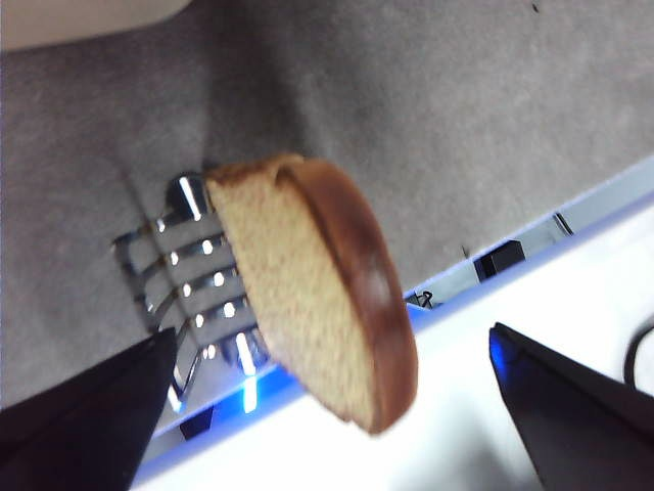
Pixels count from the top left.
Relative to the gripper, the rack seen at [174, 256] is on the left.
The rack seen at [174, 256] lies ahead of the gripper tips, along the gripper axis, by 122 mm.
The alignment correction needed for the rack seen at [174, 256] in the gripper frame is 88 mm left and 23 mm down.
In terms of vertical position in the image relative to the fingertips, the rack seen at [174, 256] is further up.
